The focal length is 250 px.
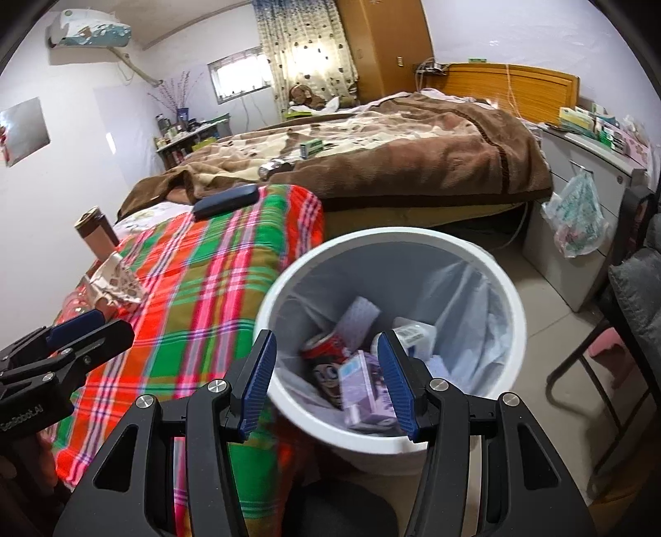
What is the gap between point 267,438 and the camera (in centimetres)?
16.6

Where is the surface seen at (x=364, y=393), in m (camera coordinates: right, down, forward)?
(0.035, 0.105, 0.204)

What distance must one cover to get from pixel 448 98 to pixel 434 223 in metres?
1.172

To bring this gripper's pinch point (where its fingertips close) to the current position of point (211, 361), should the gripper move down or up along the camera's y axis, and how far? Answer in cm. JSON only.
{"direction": "down", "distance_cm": 4.3}

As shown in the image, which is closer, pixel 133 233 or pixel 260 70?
pixel 133 233

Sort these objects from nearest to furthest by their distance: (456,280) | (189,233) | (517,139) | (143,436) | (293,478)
1. (143,436)
2. (293,478)
3. (456,280)
4. (189,233)
5. (517,139)

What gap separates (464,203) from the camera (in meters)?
0.689

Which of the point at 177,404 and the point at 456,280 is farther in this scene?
the point at 456,280

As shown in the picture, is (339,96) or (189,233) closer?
(189,233)

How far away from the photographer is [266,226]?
0.373m

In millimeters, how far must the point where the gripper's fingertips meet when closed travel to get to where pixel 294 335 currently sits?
147

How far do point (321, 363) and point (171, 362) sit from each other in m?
0.158

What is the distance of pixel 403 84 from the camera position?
159.6 cm

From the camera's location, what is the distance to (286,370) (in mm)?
218

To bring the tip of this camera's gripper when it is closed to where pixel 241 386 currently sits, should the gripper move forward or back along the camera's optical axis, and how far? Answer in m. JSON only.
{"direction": "back", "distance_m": 0.052}

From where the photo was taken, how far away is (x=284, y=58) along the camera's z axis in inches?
74.55

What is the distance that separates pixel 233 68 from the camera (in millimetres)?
1953

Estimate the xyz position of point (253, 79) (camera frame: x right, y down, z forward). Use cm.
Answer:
(-76.4, -209.8, 208.4)

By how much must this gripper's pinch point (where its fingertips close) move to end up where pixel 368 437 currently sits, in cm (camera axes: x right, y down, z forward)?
(2.6, 6.5, 0.4)

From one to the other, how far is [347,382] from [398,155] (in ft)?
2.101

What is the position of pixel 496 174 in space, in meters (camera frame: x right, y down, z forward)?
(0.550, -0.318, 0.628)

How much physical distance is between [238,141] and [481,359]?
170.0 centimetres

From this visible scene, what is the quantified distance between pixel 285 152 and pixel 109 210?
1420 mm

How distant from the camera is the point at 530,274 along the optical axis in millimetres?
766

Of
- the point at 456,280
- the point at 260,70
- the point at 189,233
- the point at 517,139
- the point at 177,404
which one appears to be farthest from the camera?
the point at 260,70

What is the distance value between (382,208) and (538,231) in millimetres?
652

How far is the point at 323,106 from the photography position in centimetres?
215.5
